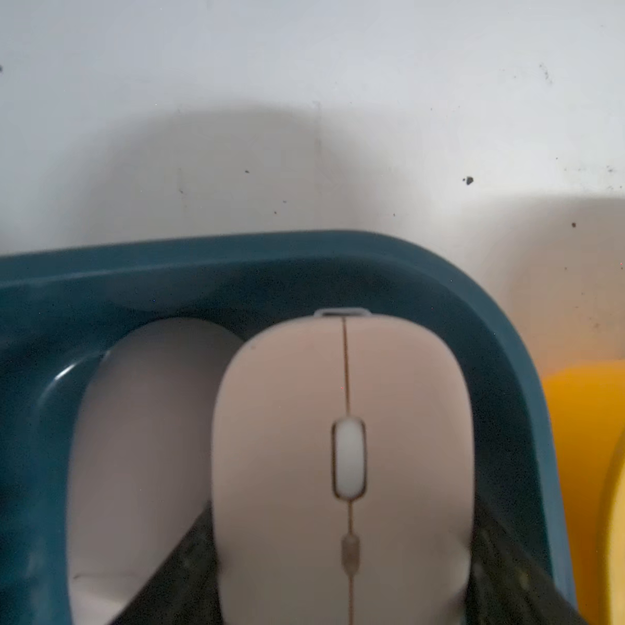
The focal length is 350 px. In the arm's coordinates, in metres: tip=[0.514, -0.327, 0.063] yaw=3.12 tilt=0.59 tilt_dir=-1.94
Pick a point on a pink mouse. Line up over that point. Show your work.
Pink mouse: pixel (342, 460)
Spot straight below the gripper: (345, 504)
Gap right in the image ≈ -0.006 m
Gap up in the image ≈ 0.020 m
Image right, in the arm's axes = (cos(yaw), sin(yaw)) = (cos(3.12), sin(3.12)) = (-1.000, 0.022)
Image up, in the arm's axes = (-sin(yaw), cos(yaw)) = (-0.022, -1.000)
Move = gap right × image right + gap up × image up = -0.006 × (-1.000, 0.022) + 0.020 × (-0.022, -1.000) = (0.006, -0.020) m
Target = tip + move = (0.514, -0.327) + (0.006, -0.020) = (0.520, -0.347) m
Distance to move = √(0.006² + (-0.020)²) = 0.021 m
Lined up before moving (within 0.02 m)? 0.021 ≥ 0.02, so no
